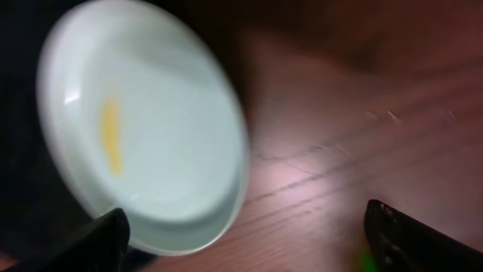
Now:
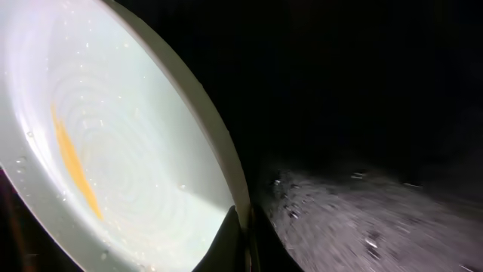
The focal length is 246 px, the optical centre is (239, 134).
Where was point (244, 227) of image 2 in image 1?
on the gripper
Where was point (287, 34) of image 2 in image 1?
out of view
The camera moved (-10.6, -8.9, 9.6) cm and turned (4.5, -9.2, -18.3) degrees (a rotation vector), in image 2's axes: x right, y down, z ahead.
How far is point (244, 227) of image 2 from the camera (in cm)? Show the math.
In image 1: it moves with the camera, so can't triangulate
Depth ≈ 8.5 cm
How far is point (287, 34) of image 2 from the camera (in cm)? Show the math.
In image 1: out of view, so can't triangulate
Depth ≈ 12.0 cm
